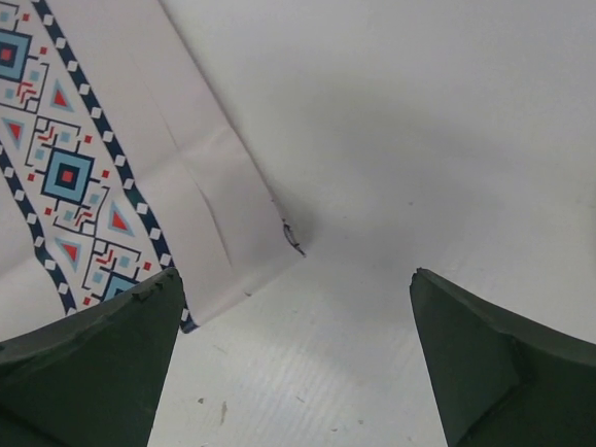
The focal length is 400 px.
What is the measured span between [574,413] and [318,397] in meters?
0.196

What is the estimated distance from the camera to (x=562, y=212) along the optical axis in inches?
8.43

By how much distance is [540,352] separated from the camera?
72 mm

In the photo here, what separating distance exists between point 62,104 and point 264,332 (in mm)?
203

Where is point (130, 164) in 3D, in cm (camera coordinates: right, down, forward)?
(-10.7, -3.8, 25.7)

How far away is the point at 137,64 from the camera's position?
0.259 metres

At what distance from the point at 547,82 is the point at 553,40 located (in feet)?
0.075

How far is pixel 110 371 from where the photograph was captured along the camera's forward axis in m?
0.092

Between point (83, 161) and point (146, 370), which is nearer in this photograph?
point (146, 370)

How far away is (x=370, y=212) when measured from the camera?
9.19 inches

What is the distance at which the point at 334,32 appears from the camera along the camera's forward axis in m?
0.237

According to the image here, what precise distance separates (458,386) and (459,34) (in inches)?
7.77

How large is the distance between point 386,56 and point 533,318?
169mm

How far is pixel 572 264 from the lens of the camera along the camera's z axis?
8.39 inches

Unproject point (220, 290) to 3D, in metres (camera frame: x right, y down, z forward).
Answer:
(-0.044, 0.038, 0.228)

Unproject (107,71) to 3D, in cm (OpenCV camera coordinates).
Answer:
(-12.5, -10.0, 26.3)

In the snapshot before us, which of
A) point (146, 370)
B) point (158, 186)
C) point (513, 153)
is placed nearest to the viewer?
point (146, 370)

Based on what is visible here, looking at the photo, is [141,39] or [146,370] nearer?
[146,370]

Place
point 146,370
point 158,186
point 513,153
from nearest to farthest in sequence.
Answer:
point 146,370, point 513,153, point 158,186

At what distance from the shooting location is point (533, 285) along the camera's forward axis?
217 millimetres

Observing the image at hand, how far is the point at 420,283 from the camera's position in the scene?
0.138m

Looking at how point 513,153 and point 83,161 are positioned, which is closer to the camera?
point 513,153

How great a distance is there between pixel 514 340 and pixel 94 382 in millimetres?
88
